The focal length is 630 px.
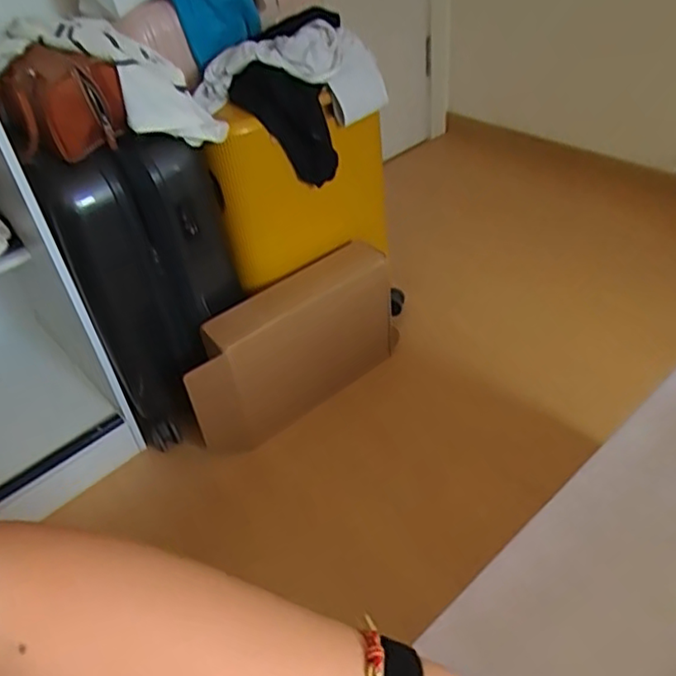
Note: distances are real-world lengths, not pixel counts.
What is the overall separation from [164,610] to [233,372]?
0.771 meters

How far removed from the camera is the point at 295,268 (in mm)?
1138

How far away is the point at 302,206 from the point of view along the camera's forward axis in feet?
3.442

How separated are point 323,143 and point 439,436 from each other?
596 millimetres

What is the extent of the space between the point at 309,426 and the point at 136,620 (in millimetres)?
928

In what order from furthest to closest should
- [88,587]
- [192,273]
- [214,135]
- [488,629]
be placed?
[192,273], [214,135], [488,629], [88,587]

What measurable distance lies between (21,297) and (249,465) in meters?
0.489

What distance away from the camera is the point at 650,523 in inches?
20.88

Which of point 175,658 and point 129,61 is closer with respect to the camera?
point 175,658

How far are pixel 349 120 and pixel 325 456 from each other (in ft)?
1.985

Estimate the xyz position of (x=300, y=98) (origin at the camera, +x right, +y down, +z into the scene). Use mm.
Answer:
(-57, -362, 945)

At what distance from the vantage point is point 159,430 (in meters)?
1.173

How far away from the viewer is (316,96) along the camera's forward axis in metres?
0.952

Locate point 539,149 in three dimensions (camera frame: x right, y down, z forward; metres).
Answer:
(0.569, -0.533, 1.789)

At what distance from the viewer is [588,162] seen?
1.716 m

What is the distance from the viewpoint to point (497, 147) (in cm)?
185.2

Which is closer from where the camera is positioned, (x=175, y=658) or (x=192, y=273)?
(x=175, y=658)

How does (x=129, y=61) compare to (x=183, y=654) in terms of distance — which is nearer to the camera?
(x=183, y=654)

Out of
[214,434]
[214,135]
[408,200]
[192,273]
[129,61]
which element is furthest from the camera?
[408,200]

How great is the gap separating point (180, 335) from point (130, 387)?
140 mm

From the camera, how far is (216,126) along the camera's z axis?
893 mm

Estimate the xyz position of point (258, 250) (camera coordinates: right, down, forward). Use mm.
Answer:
(-136, -148, 1067)

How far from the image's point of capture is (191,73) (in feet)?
3.319
